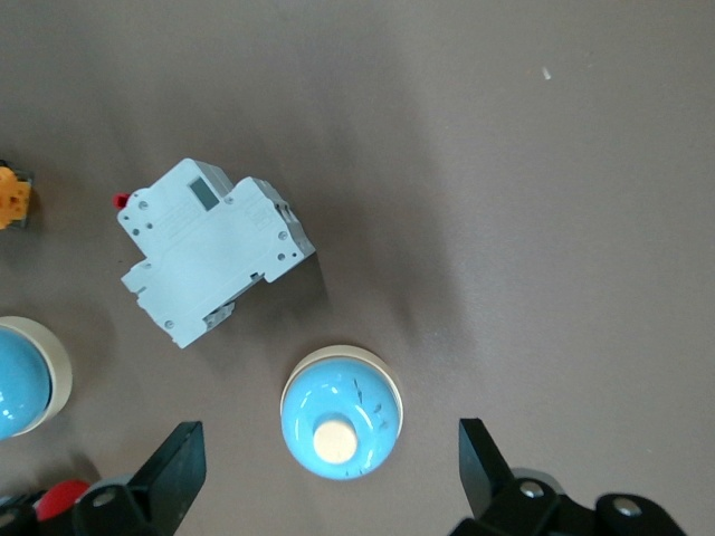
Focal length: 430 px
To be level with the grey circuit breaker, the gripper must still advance 3.6 cm.
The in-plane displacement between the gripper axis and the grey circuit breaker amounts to 5.5 cm to the left and 6.7 cm up.
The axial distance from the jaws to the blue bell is 2.8 cm.
